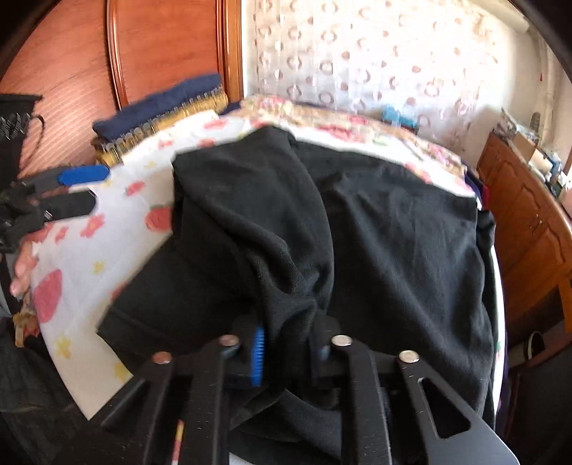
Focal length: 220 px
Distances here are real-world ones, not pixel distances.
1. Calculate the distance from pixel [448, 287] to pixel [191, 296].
178 millimetres
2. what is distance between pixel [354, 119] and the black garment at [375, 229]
1253 millimetres
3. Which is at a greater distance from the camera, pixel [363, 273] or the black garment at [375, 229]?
the black garment at [375, 229]
